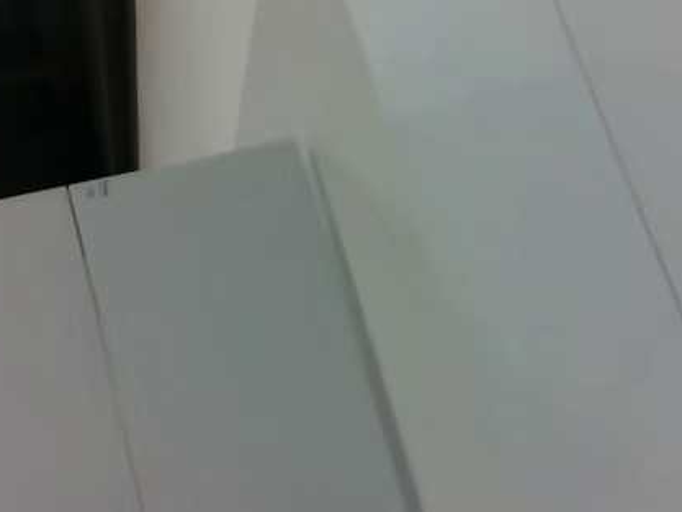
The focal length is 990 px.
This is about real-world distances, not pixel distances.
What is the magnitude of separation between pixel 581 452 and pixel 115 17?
111.73 inches

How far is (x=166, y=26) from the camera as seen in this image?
2724 mm

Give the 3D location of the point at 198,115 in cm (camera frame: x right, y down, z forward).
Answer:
(-35.2, -34.8, 249.0)

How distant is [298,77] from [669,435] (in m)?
0.994

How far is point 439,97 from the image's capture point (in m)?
0.984

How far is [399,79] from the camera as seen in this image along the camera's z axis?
1075 millimetres

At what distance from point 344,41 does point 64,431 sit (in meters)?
0.684

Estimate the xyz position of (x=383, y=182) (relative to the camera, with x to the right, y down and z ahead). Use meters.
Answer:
(0.056, -0.097, 1.301)

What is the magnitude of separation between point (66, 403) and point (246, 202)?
0.411 metres

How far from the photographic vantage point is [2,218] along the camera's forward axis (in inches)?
61.22

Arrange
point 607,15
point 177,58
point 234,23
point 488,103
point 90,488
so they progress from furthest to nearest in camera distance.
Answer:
point 177,58 → point 234,23 → point 90,488 → point 488,103 → point 607,15

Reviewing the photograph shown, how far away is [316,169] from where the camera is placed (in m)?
1.588

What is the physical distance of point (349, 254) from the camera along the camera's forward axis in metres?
1.515

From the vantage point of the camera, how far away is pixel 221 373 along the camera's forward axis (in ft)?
4.892

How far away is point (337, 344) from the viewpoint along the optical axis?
1.515 m

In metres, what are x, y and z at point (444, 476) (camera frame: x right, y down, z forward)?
(0.132, 0.284, 1.258)

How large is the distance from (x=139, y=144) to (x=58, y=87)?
2.480 ft

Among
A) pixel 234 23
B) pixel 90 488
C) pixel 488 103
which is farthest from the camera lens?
pixel 234 23

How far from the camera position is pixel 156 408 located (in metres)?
1.467

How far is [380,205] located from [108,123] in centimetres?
263.2

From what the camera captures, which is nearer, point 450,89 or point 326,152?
point 450,89

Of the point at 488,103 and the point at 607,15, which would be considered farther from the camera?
the point at 488,103

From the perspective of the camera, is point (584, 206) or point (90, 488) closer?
point (584, 206)
